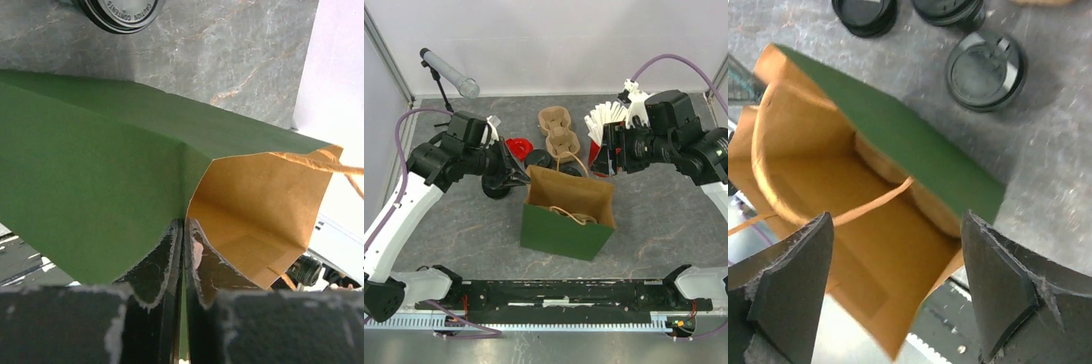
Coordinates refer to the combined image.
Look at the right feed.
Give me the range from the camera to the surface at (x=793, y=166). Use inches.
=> around 13.1 inches
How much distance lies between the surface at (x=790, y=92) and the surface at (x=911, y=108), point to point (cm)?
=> around 25.8 centimetres
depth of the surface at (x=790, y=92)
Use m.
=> around 0.262 metres
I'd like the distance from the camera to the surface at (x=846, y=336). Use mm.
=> around 576 millimetres
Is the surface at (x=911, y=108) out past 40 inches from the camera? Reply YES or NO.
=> NO
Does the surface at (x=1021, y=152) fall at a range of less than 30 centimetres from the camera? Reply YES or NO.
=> NO
